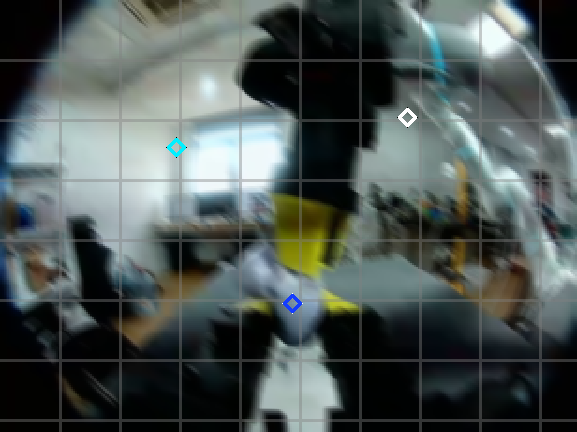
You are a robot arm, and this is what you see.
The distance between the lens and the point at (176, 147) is 2.76 m.
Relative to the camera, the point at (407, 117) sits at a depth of 2.56 m.
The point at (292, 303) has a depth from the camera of 0.09 m.
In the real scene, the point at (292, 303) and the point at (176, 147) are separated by 3.71 m, point to point.
